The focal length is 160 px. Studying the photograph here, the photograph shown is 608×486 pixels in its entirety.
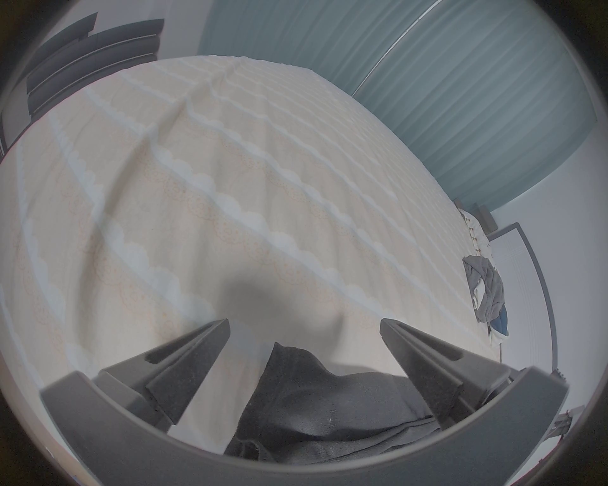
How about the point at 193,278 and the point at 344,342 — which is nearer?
the point at 193,278

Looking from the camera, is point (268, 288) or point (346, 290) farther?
point (346, 290)

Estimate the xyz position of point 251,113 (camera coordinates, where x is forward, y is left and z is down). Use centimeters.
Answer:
(19.8, 7.6, -19.2)

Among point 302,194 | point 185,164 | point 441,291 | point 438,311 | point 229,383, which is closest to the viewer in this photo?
point 229,383

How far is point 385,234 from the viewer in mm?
222

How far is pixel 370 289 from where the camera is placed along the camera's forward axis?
0.541 feet

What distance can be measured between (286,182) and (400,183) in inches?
13.20

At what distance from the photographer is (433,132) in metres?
0.90

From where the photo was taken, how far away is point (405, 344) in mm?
61

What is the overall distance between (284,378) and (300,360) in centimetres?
1.6

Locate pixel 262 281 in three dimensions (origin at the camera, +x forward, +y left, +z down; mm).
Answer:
(116, 30, 28)

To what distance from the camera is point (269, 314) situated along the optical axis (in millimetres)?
109

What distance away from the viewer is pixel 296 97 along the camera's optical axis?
311mm

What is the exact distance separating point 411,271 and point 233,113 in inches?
13.61

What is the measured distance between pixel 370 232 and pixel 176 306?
214 mm

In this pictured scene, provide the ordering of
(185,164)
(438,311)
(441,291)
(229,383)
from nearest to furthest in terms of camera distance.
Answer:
(229,383) < (185,164) < (438,311) < (441,291)

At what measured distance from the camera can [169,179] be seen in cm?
10.8

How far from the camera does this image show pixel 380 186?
285 millimetres

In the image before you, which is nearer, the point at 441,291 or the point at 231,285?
the point at 231,285

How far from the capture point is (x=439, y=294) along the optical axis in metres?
0.24

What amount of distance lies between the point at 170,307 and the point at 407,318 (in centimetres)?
24.2

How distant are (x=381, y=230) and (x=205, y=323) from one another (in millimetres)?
227

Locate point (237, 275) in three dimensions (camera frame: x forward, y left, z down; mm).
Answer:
(110, 46, 23)
